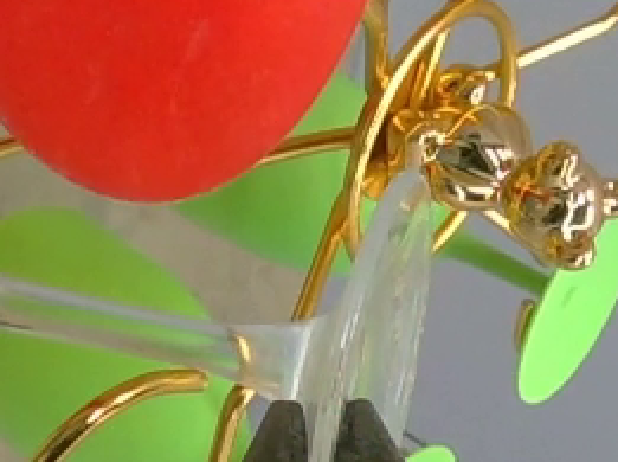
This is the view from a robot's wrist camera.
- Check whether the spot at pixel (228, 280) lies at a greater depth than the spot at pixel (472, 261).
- Yes
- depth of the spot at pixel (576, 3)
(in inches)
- 24.2 in
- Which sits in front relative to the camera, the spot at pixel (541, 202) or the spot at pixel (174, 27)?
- The spot at pixel (174, 27)
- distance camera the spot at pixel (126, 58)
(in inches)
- 4.2 in
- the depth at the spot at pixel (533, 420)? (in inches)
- 27.9 in
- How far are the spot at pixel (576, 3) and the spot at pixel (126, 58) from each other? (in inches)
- 22.0 in
